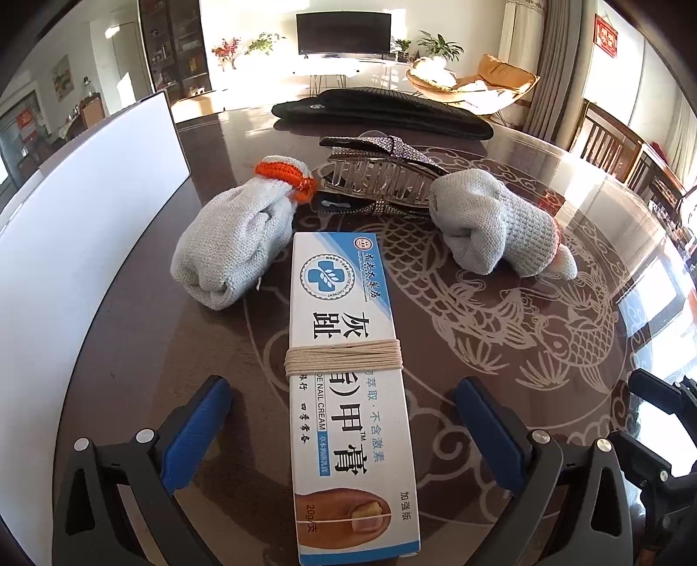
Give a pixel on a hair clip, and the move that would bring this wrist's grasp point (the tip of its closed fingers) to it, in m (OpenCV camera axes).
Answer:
(384,173), offset (0.025, -0.110, 0.014)

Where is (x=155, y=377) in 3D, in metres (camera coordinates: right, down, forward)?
(-0.100, 0.041, 0.115)

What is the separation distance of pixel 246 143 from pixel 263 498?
0.331m

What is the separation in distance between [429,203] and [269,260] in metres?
0.101

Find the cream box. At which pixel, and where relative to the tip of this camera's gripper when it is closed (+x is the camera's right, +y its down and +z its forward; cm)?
(354, 428), offset (0.5, 0.8, -4.7)

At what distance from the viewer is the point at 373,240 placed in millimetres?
130

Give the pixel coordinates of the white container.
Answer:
(87,209)

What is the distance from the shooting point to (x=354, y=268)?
0.391ft

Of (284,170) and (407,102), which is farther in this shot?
(407,102)

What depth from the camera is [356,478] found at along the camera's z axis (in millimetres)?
74

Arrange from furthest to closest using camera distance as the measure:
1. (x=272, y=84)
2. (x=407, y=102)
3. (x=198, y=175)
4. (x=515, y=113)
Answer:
(x=272, y=84) > (x=515, y=113) > (x=407, y=102) > (x=198, y=175)

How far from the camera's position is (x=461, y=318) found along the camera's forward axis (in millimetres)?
135

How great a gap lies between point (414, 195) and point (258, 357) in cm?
13.2

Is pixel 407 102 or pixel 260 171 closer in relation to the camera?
pixel 260 171

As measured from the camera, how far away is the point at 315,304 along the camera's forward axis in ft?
0.353

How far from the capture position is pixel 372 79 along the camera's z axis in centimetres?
183.7

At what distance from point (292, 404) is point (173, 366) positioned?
80 millimetres

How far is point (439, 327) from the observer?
0.132m

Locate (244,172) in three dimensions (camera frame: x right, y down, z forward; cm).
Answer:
(-9.2, -12.3, 22.1)

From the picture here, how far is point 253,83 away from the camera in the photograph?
1868 mm
